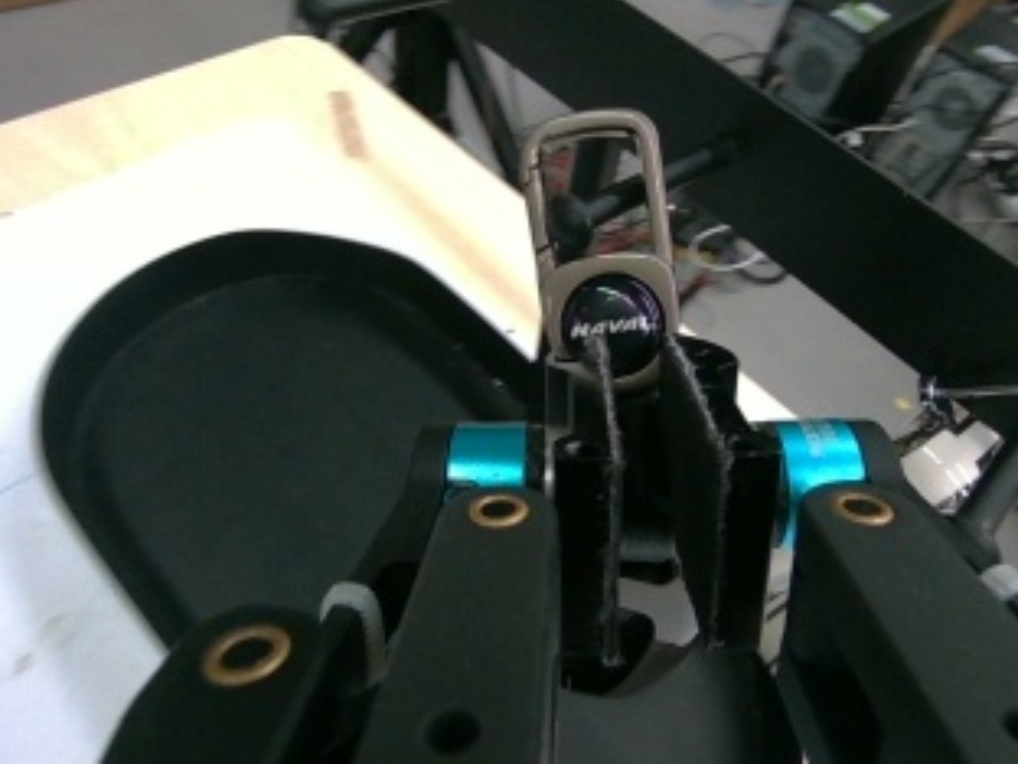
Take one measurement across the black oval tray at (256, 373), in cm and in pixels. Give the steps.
Actual size: about 15.2 cm
Edges: (101, 551), (411, 266)
Size in pixels = sqrt((411 - 101)^2 + (551 - 266)^2) = 421 px
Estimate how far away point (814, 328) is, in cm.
125.5
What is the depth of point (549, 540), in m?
0.07
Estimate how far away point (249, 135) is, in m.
0.38
